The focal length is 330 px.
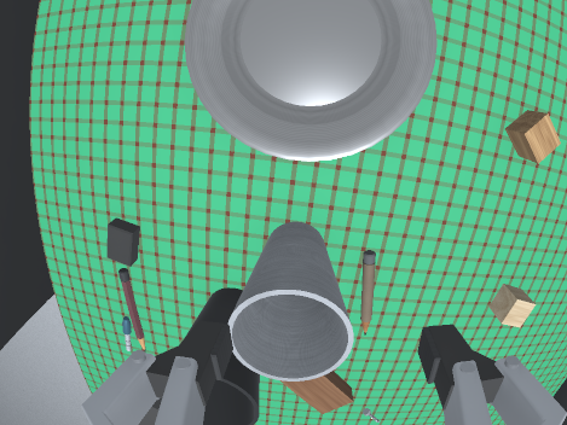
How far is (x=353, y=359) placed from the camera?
0.321 m

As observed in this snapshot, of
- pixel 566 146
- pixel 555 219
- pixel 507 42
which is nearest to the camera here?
pixel 507 42

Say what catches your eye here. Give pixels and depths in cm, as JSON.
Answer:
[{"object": "cube", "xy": [511, 306], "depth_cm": 25.5}, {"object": "pencil", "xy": [132, 306], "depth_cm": 30.5}, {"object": "plate", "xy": [311, 41], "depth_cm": 21.5}, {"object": "pen", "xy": [368, 287], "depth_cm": 27.5}, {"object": "block", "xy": [122, 242], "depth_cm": 26.8}, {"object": "cup", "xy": [291, 321], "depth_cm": 22.8}]

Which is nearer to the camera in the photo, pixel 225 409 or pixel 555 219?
pixel 225 409

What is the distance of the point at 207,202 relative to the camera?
0.269 meters

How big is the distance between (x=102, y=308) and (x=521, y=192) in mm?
444

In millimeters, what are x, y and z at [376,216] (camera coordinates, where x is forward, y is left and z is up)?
(263, -76, -4)

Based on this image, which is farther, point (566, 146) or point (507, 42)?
point (566, 146)

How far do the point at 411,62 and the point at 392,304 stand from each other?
21.5 centimetres

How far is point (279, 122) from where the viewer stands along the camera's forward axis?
232 mm

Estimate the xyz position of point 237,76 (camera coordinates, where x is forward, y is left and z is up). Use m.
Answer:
(0.225, 0.035, 0.098)

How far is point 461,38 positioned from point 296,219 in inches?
7.83

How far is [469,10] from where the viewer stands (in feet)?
0.643

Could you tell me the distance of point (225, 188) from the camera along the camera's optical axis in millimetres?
264

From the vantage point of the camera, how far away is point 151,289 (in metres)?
0.306

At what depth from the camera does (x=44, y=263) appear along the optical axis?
2.051 ft

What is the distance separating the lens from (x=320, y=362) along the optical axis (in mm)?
187

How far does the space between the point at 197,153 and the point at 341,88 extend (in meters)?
0.122
